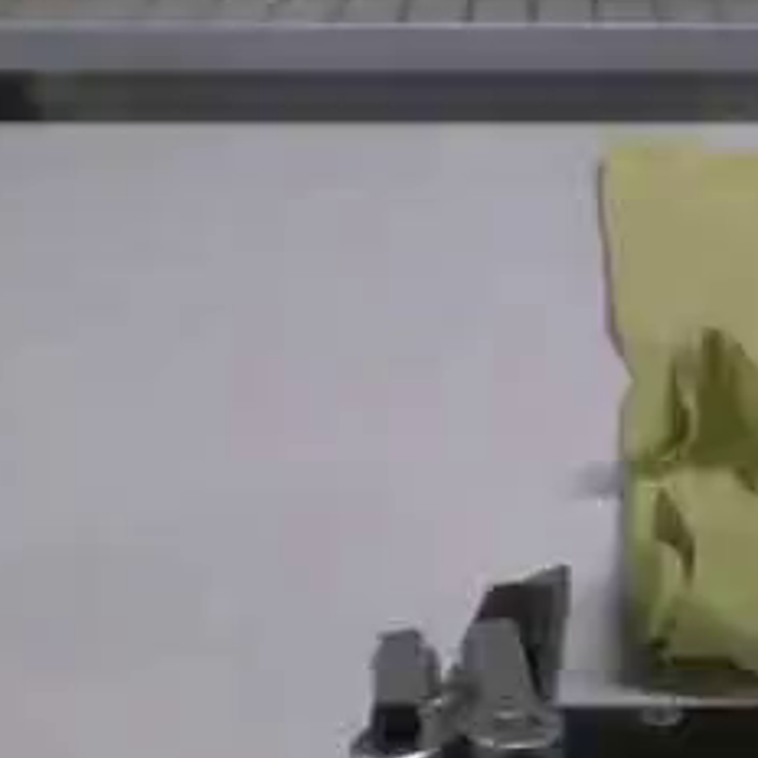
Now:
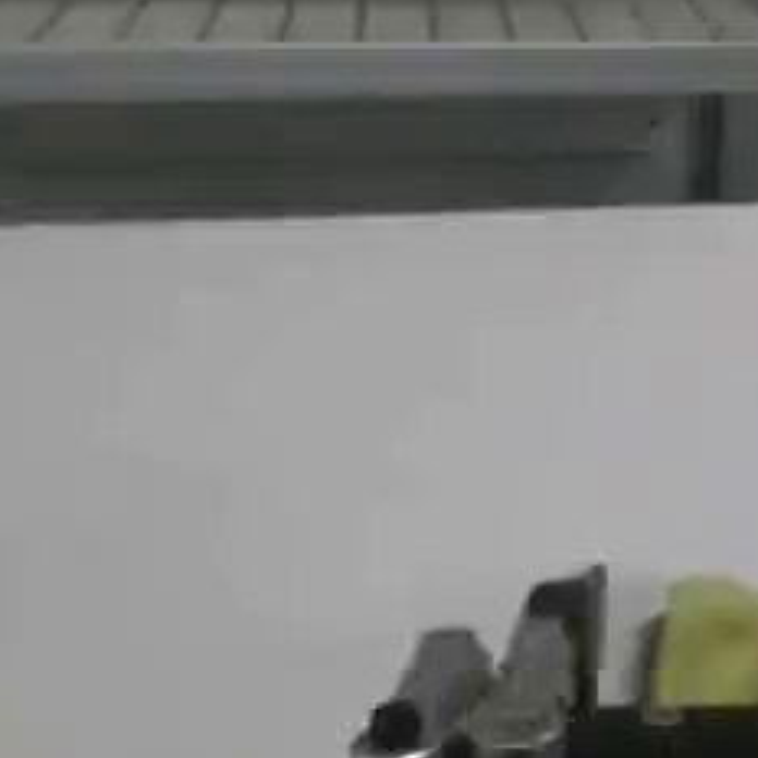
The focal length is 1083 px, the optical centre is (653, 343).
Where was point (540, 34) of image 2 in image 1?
[627, 17]
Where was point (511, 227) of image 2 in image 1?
[567, 132]
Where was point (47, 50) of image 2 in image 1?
[210, 28]
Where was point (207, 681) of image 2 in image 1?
[327, 362]
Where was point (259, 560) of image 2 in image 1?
[364, 308]
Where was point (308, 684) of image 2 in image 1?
[392, 367]
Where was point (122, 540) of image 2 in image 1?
[274, 295]
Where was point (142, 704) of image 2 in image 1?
[286, 370]
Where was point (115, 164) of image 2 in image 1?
hidden
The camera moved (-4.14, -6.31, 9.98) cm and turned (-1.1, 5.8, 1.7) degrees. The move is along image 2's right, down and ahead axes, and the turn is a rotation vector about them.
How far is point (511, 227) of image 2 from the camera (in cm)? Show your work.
In image 1: (567, 132)
Lens distortion: small
Without the rotation = (567, 132) rotated by (1.1, -5.8, -1.7) degrees = (448, 112)
Parallax in y = 112 - 227 = -115 px
Pixels from centre = 112 - 343 = -231 px
Depth = (focal length * move down - pixels from centre * move ahead) / parallax = (1083 * (-6.31) - (-231) * 9.98) / (-115) = (-6833.73 - (-2305.38)) / (-115) = -4528.35 / (-115) = 39.4 cm
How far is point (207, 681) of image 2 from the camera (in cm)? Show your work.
In image 1: (327, 362)
Lens distortion: small
Without the rotation = (327, 362) rotated by (1.1, -5.8, -1.7) degrees = (204, 353)
Parallax in y = 353 - 681 = -328 px
Pixels from centre = 353 - 343 = 10 px
Depth = (focal length * move down - pixels from centre * move ahead) / parallax = (1083 * (-6.31) - 10 * 9.98) / (-328) = (-6833.73 - 99.8) / (-328) = -6933.53 / (-328) = 21.1 cm
